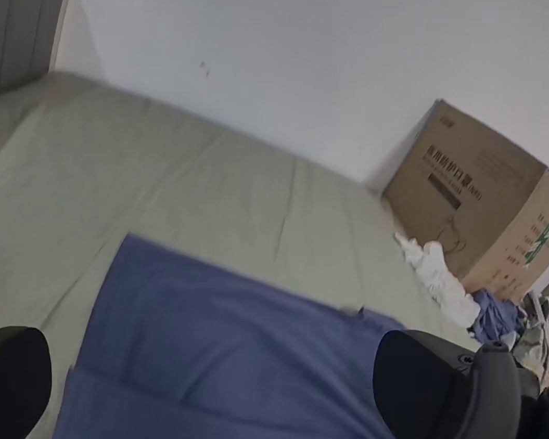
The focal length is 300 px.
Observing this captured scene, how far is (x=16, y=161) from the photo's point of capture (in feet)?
1.32

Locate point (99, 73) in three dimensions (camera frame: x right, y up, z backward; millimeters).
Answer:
(-645, 553, -880)

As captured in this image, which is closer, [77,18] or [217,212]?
[217,212]

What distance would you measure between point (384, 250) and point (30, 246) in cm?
86.8

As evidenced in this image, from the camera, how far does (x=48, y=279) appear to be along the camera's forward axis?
303 millimetres

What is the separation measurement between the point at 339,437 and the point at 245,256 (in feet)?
1.14

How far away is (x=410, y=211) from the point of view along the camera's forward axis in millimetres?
1148

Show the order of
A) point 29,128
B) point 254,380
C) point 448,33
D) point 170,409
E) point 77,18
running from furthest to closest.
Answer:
point 448,33, point 77,18, point 29,128, point 254,380, point 170,409

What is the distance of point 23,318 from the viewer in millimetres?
247

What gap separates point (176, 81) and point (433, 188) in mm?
1055

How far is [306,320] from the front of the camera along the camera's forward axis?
0.49 meters

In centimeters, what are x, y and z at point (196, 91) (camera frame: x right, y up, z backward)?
(-27.6, 47.1, -99.0)

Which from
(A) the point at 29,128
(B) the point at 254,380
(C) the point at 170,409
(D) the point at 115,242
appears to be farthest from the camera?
(A) the point at 29,128

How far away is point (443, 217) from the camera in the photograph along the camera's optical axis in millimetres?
975

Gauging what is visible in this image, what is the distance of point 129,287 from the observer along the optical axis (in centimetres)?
36.8

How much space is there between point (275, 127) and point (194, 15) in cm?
51.4

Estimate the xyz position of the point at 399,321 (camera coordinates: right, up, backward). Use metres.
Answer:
(0.290, -0.231, -0.622)

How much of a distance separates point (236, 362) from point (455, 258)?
0.82 metres

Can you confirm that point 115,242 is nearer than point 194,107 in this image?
Yes

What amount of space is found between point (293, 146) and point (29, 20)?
105.7cm

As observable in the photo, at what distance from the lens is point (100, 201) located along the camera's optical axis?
457mm

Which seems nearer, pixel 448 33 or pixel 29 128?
pixel 29 128

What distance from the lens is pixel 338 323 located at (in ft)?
1.69
